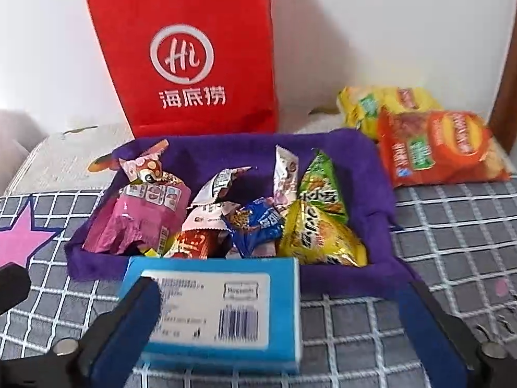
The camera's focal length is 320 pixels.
Question: If the camera rolled a full turn around its lens axis, which side of the image would the yellow bag seen at 359,103 be on, left or right?
Answer: Right

Question: If a robot planned a grasp for the red paper bag seen at 185,37 assuming it was the size of the blue snack packet seen at 254,224, would it overestimate or underestimate the object's width?
Answer: Underestimate

Question: To tow the orange chip bag seen at 425,148 further from the centre of the photo, which side of it should the rope be tied to, left or right?
Answer: Right

